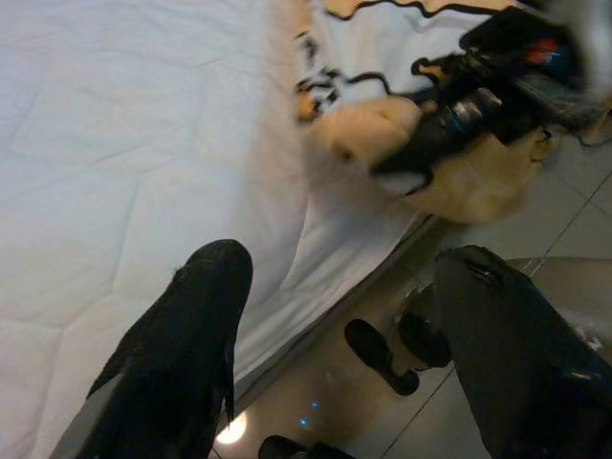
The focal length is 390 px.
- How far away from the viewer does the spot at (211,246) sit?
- 3.9 inches
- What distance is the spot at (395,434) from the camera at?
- 31.3 inches
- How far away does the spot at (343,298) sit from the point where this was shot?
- 13.8 inches
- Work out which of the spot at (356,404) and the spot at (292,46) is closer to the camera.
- The spot at (292,46)
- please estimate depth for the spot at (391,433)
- 31.3 inches
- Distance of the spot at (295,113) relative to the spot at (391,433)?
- 28.3 inches
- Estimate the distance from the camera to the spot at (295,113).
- 12.2 inches
